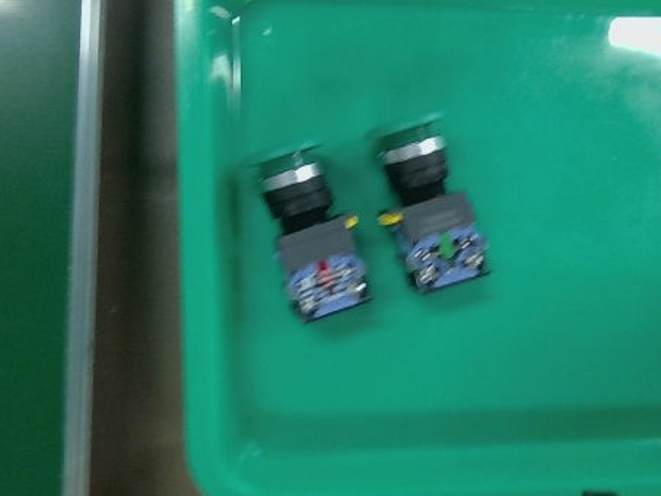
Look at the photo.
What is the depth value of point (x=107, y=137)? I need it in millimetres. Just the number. 306
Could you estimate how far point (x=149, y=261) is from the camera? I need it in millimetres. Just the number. 314
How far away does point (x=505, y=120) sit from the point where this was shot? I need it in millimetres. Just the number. 331
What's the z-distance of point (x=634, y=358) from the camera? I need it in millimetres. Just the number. 337
